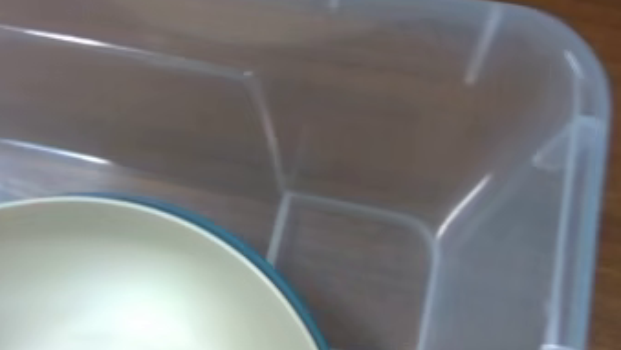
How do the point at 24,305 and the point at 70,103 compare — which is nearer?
the point at 24,305

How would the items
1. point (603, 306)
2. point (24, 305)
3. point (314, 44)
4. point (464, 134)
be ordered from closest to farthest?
point (314, 44) < point (464, 134) < point (24, 305) < point (603, 306)

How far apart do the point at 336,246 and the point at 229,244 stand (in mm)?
74

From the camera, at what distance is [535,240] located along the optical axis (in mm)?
147

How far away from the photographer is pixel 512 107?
0.171 metres

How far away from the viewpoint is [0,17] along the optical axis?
20.9 cm

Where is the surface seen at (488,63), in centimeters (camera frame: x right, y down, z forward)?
(4.8, -3.0, 16.5)

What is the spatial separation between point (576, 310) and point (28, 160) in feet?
0.848

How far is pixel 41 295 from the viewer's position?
0.230 metres

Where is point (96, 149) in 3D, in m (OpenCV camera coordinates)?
(-0.105, -0.012, 0.291)

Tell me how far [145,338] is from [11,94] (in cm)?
12.8

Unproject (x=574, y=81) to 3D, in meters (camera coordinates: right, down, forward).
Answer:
(0.065, -0.023, 0.149)

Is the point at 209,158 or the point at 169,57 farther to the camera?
the point at 209,158

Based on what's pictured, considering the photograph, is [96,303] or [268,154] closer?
[96,303]

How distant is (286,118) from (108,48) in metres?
0.067

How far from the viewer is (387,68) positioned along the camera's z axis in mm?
181

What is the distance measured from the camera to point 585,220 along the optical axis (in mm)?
140

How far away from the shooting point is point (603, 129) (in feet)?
0.485

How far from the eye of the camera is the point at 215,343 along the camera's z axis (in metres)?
0.220

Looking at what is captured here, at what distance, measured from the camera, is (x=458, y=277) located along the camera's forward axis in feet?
0.848

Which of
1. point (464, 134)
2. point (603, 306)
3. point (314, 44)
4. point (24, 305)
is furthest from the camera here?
point (603, 306)

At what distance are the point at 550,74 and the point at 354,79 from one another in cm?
6.0

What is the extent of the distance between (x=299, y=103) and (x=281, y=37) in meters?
0.036
